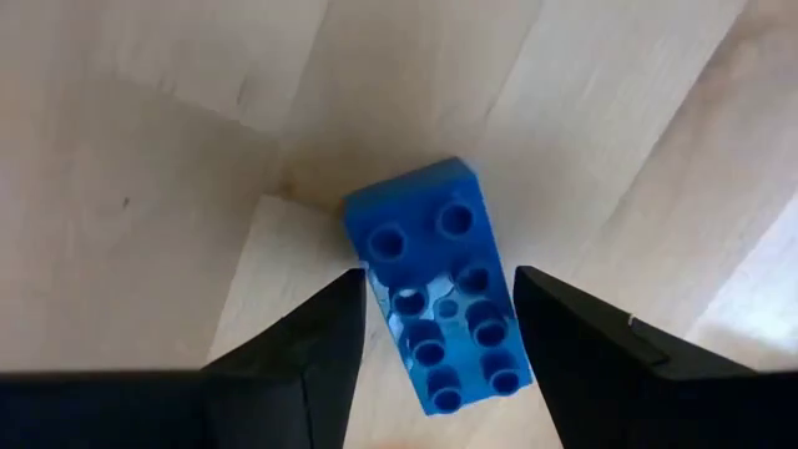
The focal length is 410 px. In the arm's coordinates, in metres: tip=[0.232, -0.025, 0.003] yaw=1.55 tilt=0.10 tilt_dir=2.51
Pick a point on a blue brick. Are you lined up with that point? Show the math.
Blue brick: pixel (439, 299)
Spot straight below the gripper: (437, 294)
Error right in the picture ≈ 0.000 m
Error up in the picture ≈ 0.000 m
Picture right, in the arm's axes = (cos(yaw), sin(yaw)) = (cos(1.55), sin(1.55)) = (0.021, 1.000)
Picture up, in the arm's axes = (-sin(yaw), cos(yaw)) = (-1.000, 0.021)
Move = error right * picture right + error up * picture up = 0.000 * (0.021, 1.000) + 0.000 * (-1.000, 0.021) = (0.000, 0.000) m
New position = tip + move = (0.232, -0.025) + (0.000, 0.000) = (0.232, -0.025) m
Distance to move = sqrt(0.000^2 + 0.000^2) = 0.000 m
Lined up (within 0.02 m)? 0.000 < 0.02, so yes
